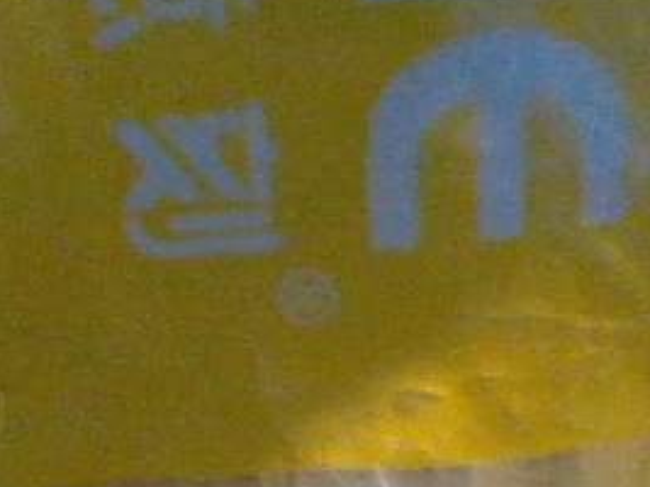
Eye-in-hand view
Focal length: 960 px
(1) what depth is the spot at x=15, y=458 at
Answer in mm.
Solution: 68 millimetres
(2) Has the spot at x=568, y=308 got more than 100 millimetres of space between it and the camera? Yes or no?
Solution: no
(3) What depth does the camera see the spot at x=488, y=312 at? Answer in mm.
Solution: 67 millimetres
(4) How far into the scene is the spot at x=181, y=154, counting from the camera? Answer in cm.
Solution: 6.2 centimetres
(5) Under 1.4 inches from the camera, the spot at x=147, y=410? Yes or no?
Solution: no
